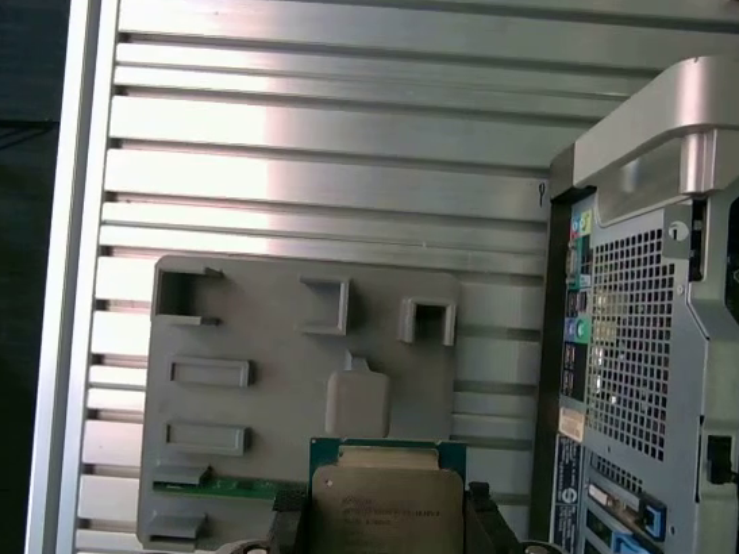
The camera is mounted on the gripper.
the cpu at x=385, y=530 depth - 0.147 meters
range the green memory stick at x=214, y=481 to point x=129, y=38 - 0.331 meters
the green memory stick at x=214, y=481 distance from lens - 0.362 meters
the grey holder at x=262, y=377 z-depth - 0.377 meters
sensor-to-point x=496, y=480 distance - 0.385 meters
